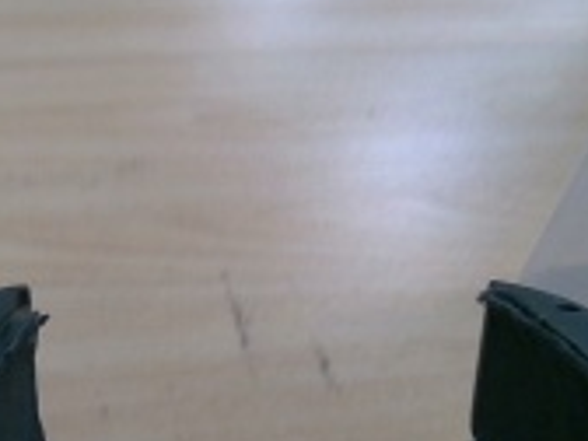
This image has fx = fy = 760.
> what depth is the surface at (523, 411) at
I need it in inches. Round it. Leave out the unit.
4
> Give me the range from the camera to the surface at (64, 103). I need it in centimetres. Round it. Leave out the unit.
28
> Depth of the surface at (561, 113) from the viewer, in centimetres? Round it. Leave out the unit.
35
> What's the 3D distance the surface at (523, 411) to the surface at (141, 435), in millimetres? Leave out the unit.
118
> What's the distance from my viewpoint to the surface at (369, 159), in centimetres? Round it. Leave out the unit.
30
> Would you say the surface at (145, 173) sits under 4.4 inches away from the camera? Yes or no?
No
